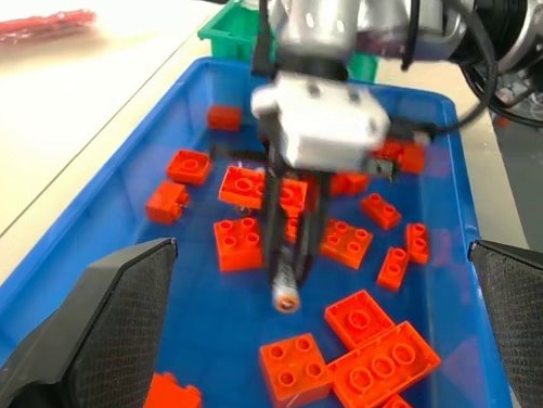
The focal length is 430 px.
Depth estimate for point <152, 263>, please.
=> 0.09 m
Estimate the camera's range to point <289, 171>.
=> 0.25 m
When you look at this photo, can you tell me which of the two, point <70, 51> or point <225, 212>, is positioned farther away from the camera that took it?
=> Point <70, 51>
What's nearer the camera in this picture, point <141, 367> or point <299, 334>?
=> Point <141, 367>
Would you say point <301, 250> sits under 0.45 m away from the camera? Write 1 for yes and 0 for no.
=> 1
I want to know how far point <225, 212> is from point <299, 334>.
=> 0.11 m
